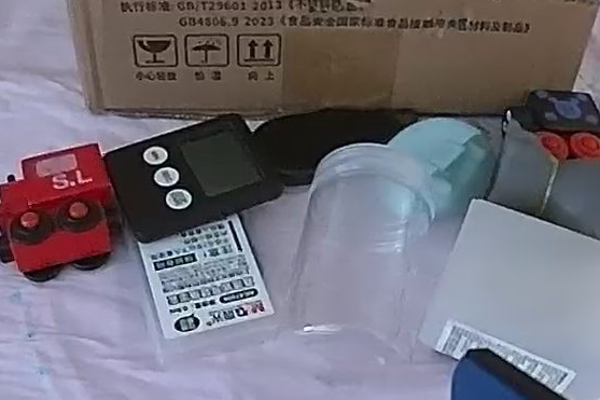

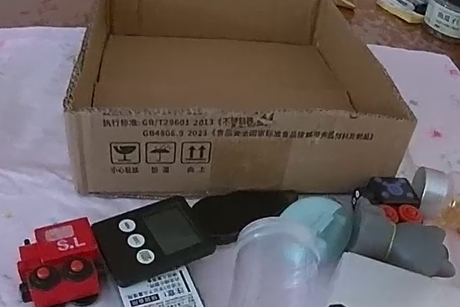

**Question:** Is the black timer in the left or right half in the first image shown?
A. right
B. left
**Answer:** B

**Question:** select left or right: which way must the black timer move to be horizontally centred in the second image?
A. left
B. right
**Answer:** B

